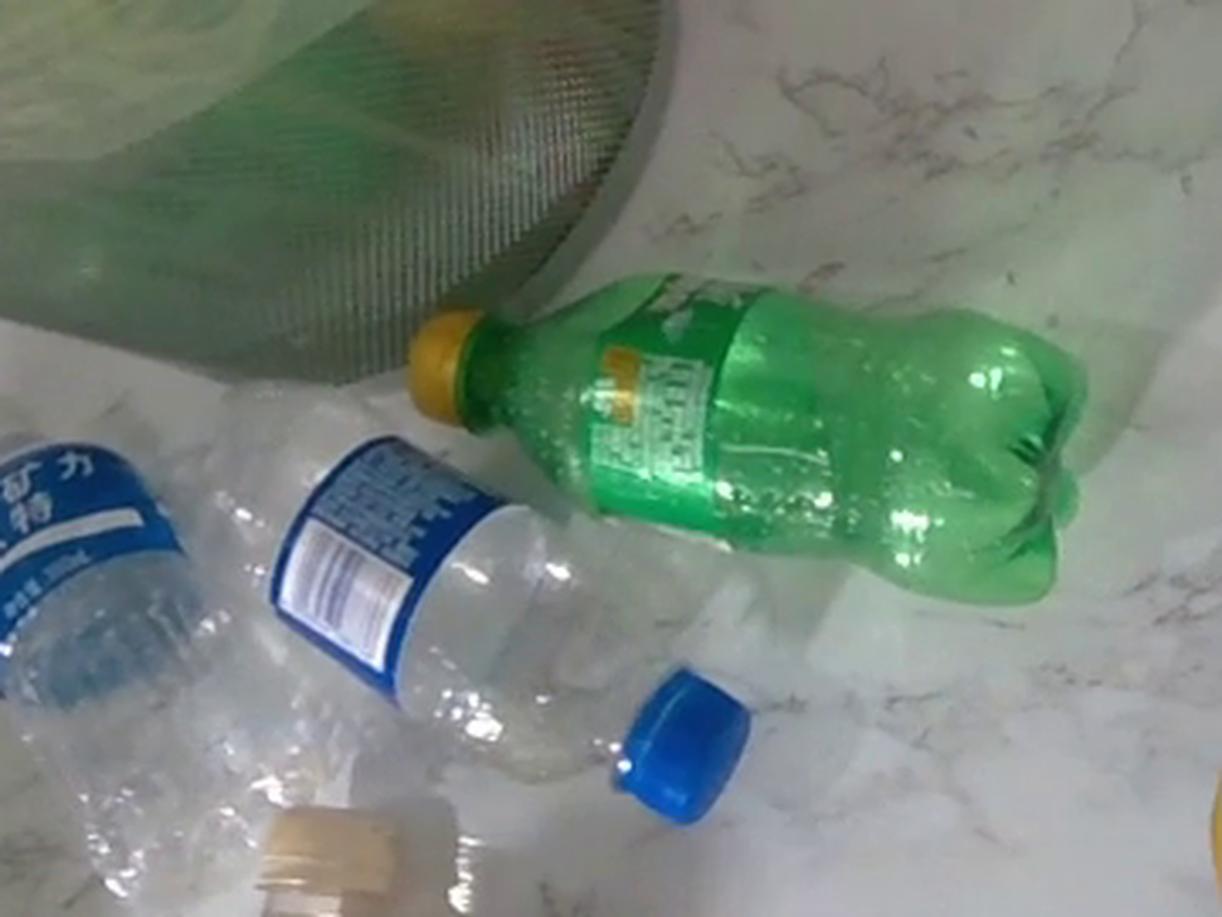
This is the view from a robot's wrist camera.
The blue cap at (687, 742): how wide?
24 millimeters
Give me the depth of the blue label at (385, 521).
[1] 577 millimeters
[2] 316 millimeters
[2] 316 millimeters
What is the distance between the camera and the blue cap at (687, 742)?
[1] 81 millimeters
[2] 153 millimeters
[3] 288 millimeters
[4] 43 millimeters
[3] 288 millimeters
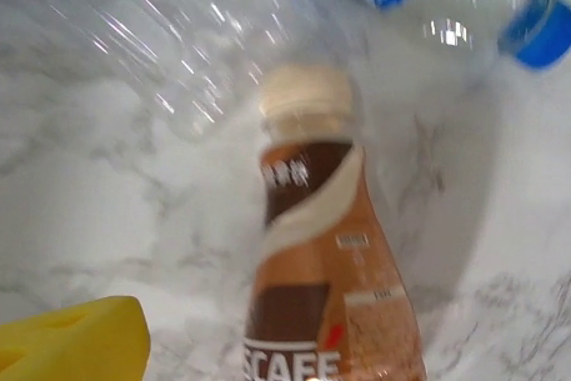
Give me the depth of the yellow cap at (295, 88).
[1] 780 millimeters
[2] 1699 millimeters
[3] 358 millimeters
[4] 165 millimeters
[4] 165 millimeters
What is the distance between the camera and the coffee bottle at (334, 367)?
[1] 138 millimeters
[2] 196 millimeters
[1] 138 millimeters
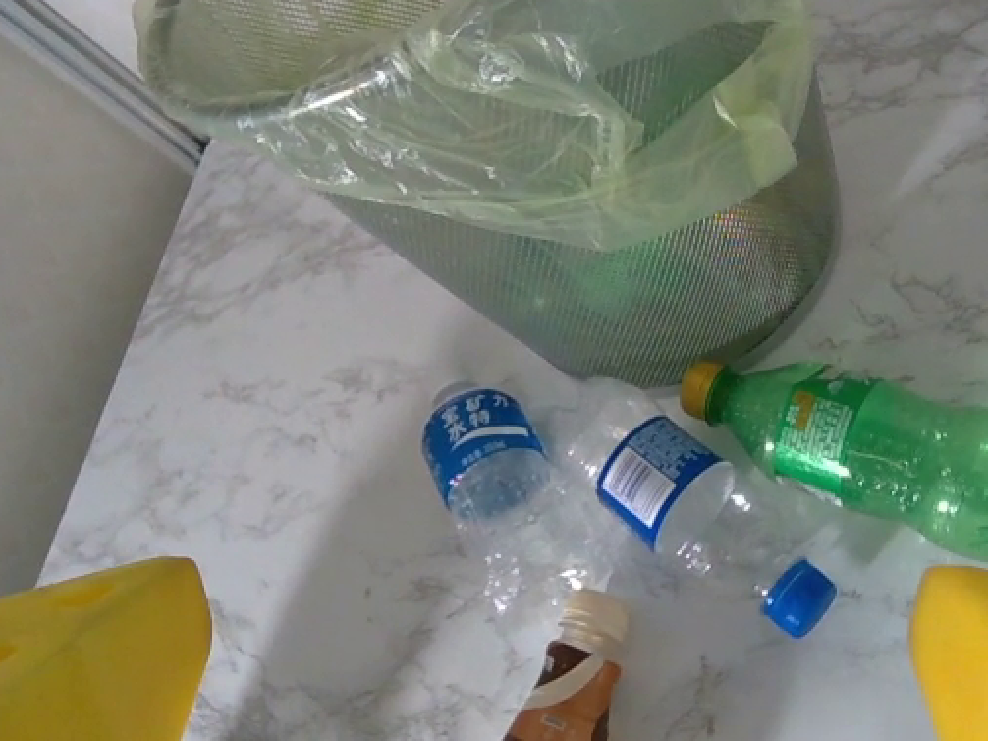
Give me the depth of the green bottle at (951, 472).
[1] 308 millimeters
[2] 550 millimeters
[1] 308 millimeters
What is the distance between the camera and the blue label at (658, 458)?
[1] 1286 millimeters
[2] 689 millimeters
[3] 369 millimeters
[3] 369 millimeters
